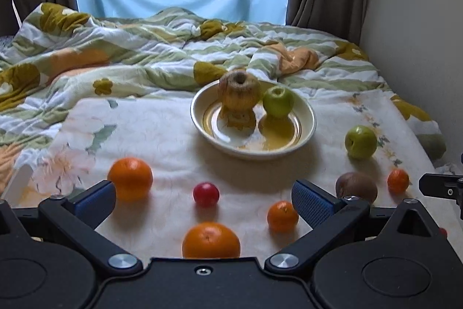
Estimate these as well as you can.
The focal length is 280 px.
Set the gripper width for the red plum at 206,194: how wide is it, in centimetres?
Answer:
about 3.2cm
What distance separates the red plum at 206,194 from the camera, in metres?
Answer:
about 0.315m
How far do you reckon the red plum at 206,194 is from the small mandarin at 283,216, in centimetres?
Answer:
about 9.3cm
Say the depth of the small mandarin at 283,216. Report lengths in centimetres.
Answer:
about 28.2cm
